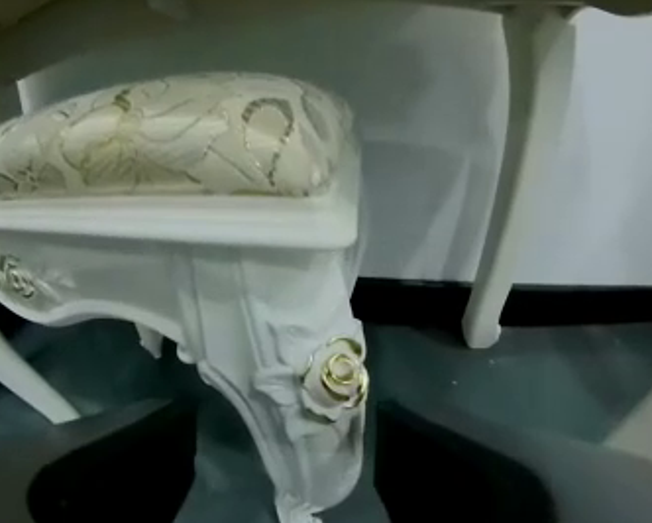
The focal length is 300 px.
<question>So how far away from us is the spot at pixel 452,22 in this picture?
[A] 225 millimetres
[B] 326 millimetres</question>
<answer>[B] 326 millimetres</answer>
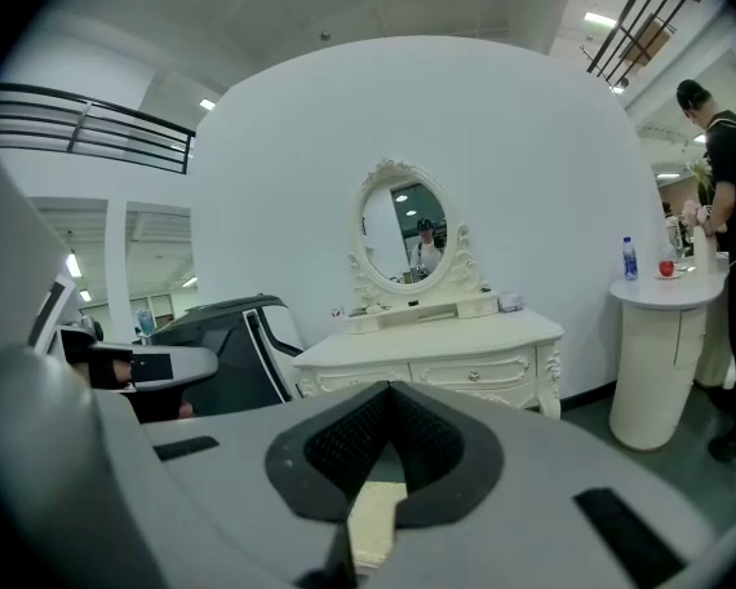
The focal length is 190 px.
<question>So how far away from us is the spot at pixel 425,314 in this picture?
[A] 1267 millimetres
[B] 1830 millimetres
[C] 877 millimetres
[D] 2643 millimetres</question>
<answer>[C] 877 millimetres</answer>
